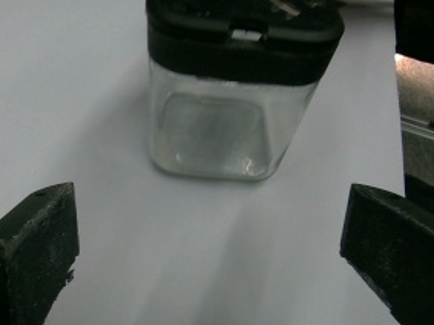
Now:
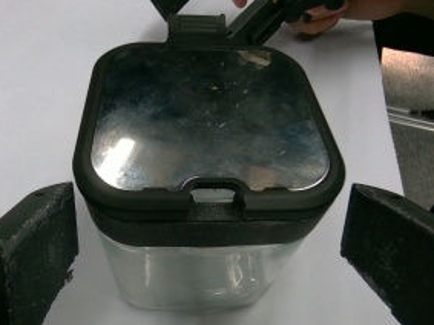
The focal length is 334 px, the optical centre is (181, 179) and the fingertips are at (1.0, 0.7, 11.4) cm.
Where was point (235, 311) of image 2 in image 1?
[247, 187]
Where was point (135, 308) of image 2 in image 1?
[158, 170]
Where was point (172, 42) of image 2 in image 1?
out of view
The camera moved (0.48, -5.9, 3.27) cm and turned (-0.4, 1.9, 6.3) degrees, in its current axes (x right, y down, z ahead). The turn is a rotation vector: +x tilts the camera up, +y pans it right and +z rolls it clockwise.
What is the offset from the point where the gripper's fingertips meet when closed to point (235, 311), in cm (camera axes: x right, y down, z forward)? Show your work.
Same point in image 1: (247, 187)
Lens distortion: small
With the camera's turn undone = (247, 187) rotated by (0.4, -1.9, -6.3) degrees = (236, 178)
Parallax in y = 178 - 311 = -133 px
Pixels from centre = 178 - 179 = -1 px
Depth = (focal length · move down - pixels from centre · move ahead) / parallax = (334 · (-5.9) - (-1) · 3.27) / (-133) = (-1970.6 - (-3.27)) / (-133) = -1967.33 / (-133) = 14.8 cm
Right of the camera = (x - centre x) · depth / focal length = (235 - 181) · 14.8 / 334 = 2.4 cm
Down from the camera = (y - centre y) · depth / focal length = (311 - 179) · 14.8 / 334 = 5.8 cm
Offset = (right, down, depth) - fingertips = (2.4, 5.8, 14.8) - (1.0, 0.7, 11.4) = (1.4, 5.1, 3.4) cm
Would the fingertips close on that exact spot? no
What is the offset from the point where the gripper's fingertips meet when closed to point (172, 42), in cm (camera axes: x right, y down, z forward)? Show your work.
Same point in image 1: out of view, so can't triangulate
Estimated depth ≈ 12.5 cm
Right of the camera = (x - centre x) · depth / focal length = (172 - 181) · 12.5 / 334 = -0.3 cm
Down from the camera = (y - centre y) · depth / focal length = (42 - 179) · 12.5 / 334 = -5.1 cm
Offset = (right, down, depth) - fingertips = (-0.3, -5.1, 12.5) - (1.0, 0.7, 11.4) = (-1.3, -5.8, 1.1) cm
Would the fingertips close on that exact spot? no
